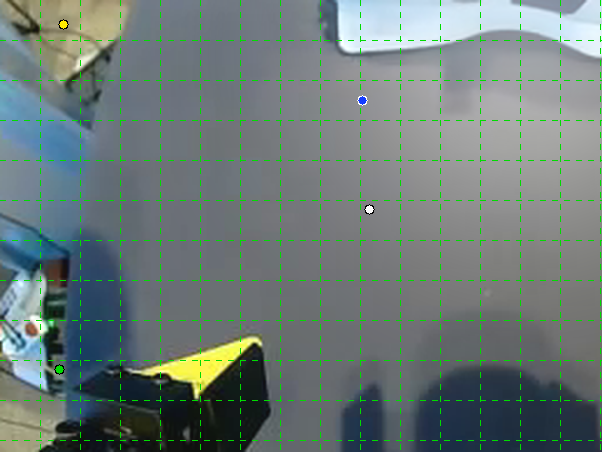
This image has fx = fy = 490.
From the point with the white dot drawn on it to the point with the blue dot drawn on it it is 7 cm.
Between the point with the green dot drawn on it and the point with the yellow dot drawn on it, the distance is 150 cm.
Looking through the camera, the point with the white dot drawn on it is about 27 cm away.
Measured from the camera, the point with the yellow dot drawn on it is 179 cm away.
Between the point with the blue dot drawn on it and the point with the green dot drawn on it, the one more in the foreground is the point with the blue dot drawn on it.
